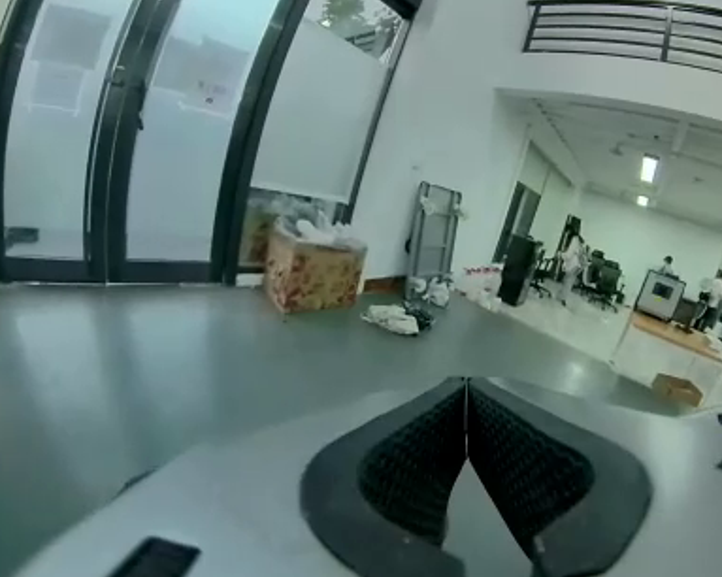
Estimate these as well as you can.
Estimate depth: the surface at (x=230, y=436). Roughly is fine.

3 feet.

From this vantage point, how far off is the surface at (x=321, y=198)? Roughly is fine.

8 feet.

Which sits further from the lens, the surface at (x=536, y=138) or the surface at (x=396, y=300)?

The surface at (x=536, y=138).

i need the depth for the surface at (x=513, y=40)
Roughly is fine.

7 feet.

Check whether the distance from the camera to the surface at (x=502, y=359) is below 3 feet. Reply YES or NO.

NO.

